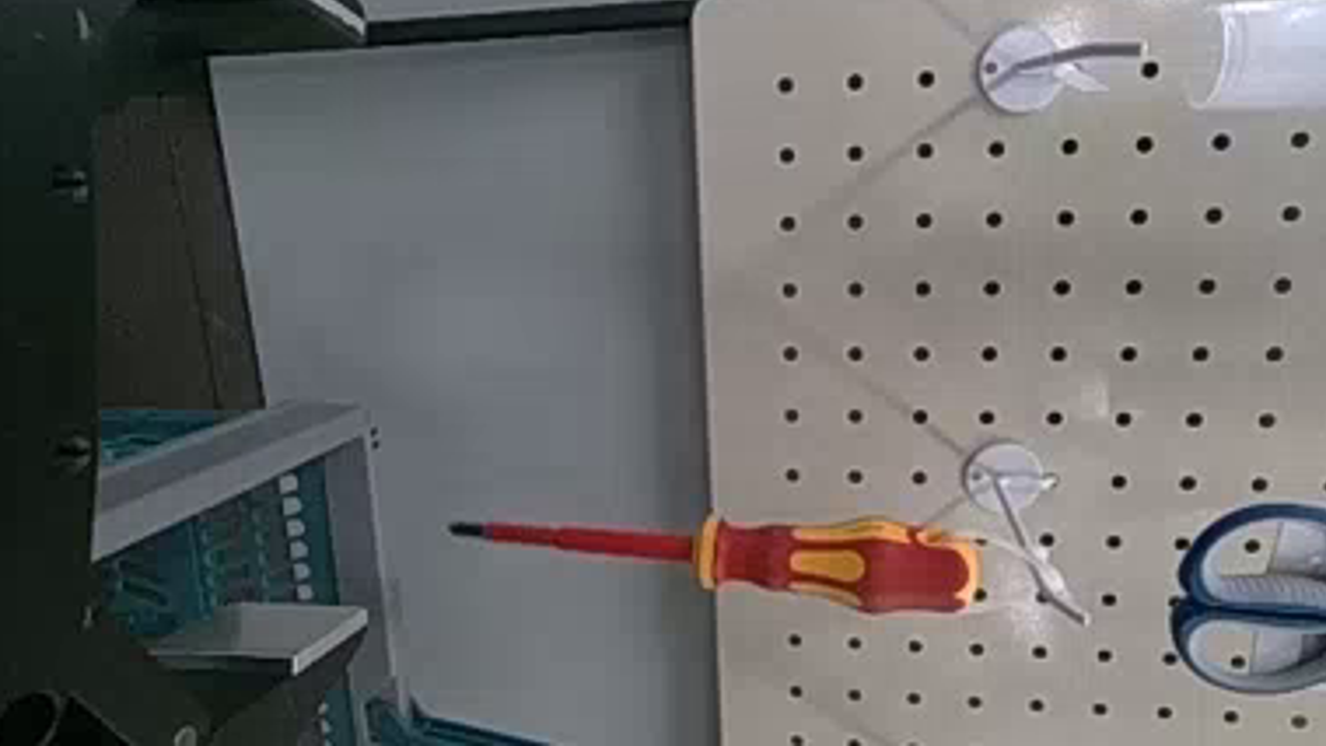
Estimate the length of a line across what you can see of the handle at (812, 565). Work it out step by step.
Actual size ≈ 9.7 cm
Opposite edges: (697, 565), (977, 565)
Apparent size = 977 - 697 = 280 px
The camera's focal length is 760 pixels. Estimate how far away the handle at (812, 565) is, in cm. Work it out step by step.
Distance from the camera = focal length · actual size / apparent size = 760 · 9.7 / 280 = 26.3 cm
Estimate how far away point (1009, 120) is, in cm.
30.7
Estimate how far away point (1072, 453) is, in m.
0.333
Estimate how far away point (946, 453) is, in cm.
34.1
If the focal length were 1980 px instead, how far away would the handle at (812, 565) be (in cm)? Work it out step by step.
Distance from the camera = focal length · actual size / apparent size = 1980 · 9.7 / 280 = 68.6 cm
